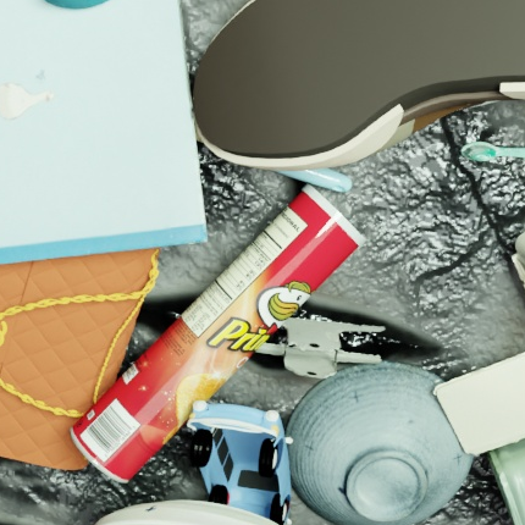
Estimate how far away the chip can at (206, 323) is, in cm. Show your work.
Edges: (338, 211), (91, 462)
Real size across the view ≈ 22.1 cm
Apparent size = √((338 − 91)² + (462 − 211)²) = 352 px
Focal length ≈ 1120 px
Distance from the camera = focal length × real size / apparent size = 1120 × 22.1 / 352 = 70.3 cm
